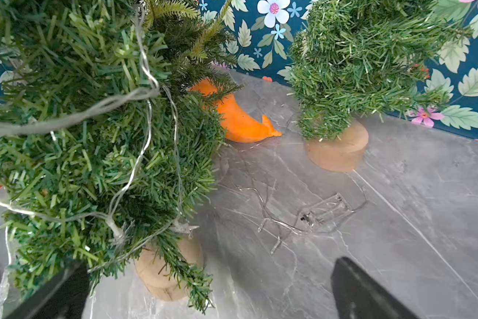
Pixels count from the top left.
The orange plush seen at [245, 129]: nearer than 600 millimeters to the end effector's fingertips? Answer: yes
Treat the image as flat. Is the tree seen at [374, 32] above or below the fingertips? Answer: above
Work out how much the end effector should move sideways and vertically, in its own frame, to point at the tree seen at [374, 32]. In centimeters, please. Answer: 19.1 centimeters to the right, 5.5 centimeters up
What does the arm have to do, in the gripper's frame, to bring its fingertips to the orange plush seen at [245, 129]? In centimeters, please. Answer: 8.3 centimeters to the right, 14.1 centimeters down, 40.3 centimeters forward
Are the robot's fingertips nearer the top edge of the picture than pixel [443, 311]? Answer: yes
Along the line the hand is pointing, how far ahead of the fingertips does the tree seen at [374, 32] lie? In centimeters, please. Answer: roughly 23.7 centimeters
